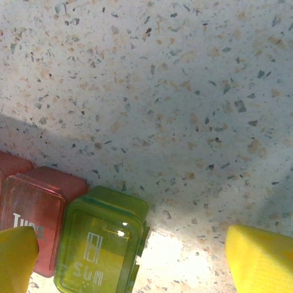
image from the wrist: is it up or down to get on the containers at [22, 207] up
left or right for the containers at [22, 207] left
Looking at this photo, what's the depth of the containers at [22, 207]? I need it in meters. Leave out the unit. 0.093
